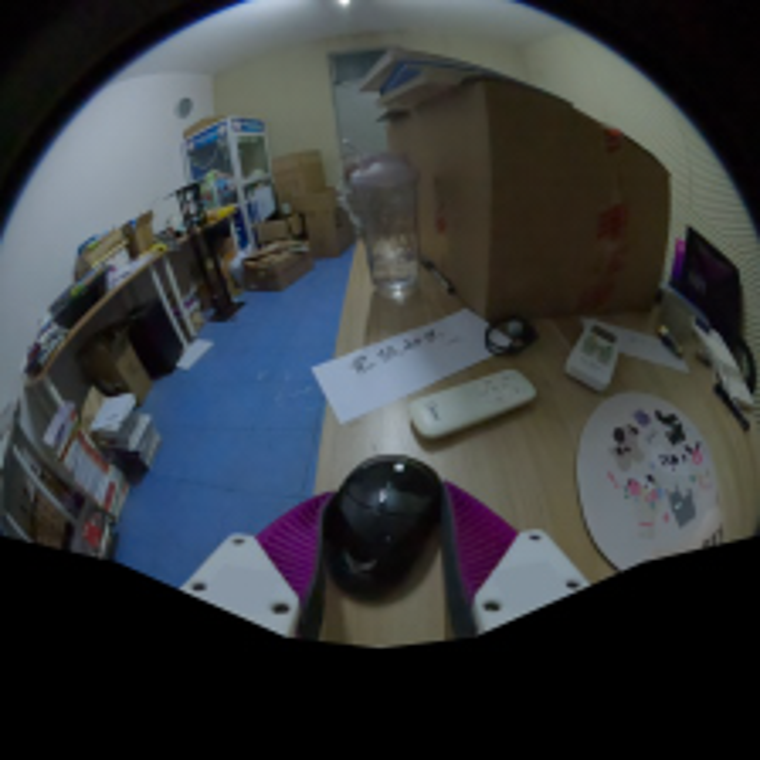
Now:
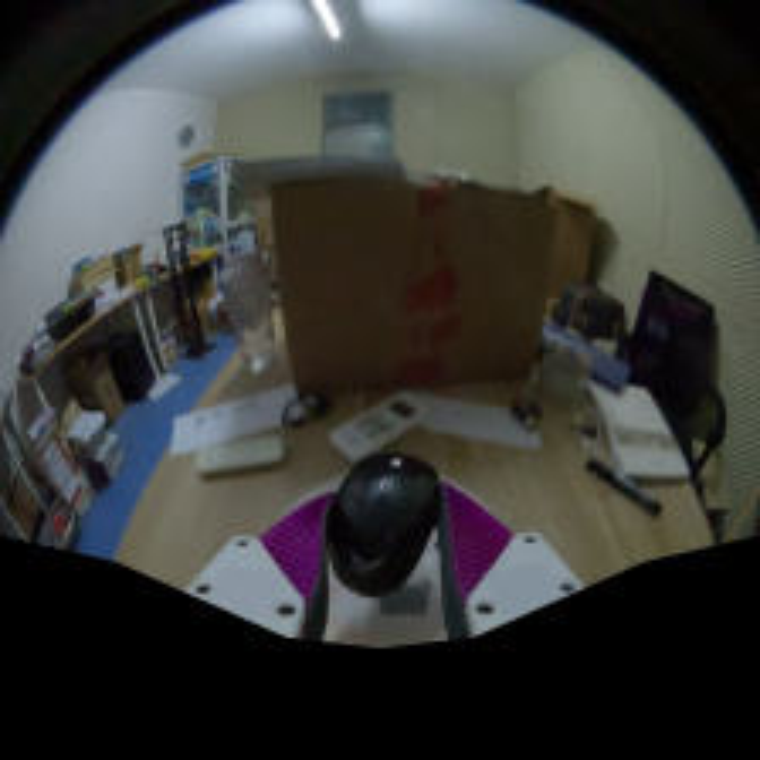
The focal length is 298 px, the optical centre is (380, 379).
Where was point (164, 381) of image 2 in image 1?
[194, 349]
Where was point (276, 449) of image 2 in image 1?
[525, 385]
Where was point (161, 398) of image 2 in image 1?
[192, 367]
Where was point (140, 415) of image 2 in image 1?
[171, 389]
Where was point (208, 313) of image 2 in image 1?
[232, 273]
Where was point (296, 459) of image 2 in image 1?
[544, 395]
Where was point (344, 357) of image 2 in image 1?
[542, 277]
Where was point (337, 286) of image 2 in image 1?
[551, 197]
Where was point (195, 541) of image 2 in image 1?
hidden
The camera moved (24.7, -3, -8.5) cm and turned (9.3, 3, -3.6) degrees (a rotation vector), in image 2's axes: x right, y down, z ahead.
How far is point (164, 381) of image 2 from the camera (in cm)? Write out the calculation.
Match in image 1: (194, 349)
Lens distortion: too large to triangulate
Depth by eye ≈ 186.9 cm
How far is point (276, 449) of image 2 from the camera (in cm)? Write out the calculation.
Match in image 1: (525, 385)
Lens distortion: too large to triangulate
Depth by eye ≈ 34.1 cm
